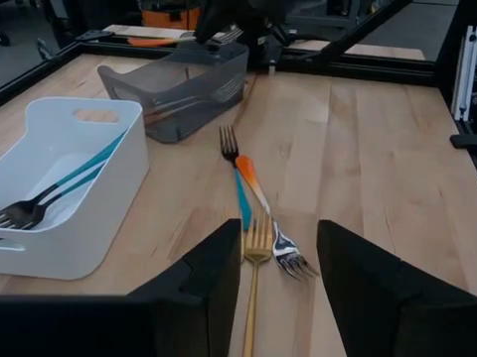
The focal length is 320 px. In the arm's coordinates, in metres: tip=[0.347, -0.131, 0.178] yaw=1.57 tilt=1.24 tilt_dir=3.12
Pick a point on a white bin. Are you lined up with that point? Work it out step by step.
White bin: pixel (57, 251)
Spot straight below the gripper: below the picture
Error right in the picture ≈ -0.162 m
Error up in the picture ≈ 0.092 m
Picture right, in the arm's axes = (cos(yaw), sin(yaw)) = (cos(1.57), sin(1.57)) = (0.001, 1.000)
Picture up, in the arm's axes = (-sin(yaw), cos(yaw)) = (-1.000, 0.001)
Move = error right × picture right + error up × picture up = -0.162 × (0.001, 1.000) + 0.092 × (-1.000, 0.001) = (-0.092, -0.162) m
Goal = tip + move = (0.347, -0.131) + (-0.092, -0.162) = (0.255, -0.293) m
Distance to move = √((-0.092)² + (-0.162)²) = 0.186 m
Lined up (within 0.02 m)? 0.186 ≥ 0.02, so no
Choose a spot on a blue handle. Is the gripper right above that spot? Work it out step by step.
Blue handle: pixel (244, 206)
Spot straight below the gripper: below the picture
Error right in the picture ≈ -0.011 m
Error up in the picture ≈ 0.192 m
Picture right, in the arm's axes = (cos(yaw), sin(yaw)) = (cos(1.57), sin(1.57)) = (0.001, 1.000)
Picture up, in the arm's axes = (-sin(yaw), cos(yaw)) = (-1.000, 0.001)
Move = error right × picture right + error up × picture up = -0.011 × (0.001, 1.000) + 0.192 × (-1.000, 0.001) = (-0.192, -0.011) m
Goal = tip + move = (0.347, -0.131) + (-0.192, -0.011) = (0.155, -0.142) m
Distance to move = √((-0.192)² + (-0.011)²) = 0.192 m
Lined up (within 0.02 m)? 0.192 ≥ 0.02, so no
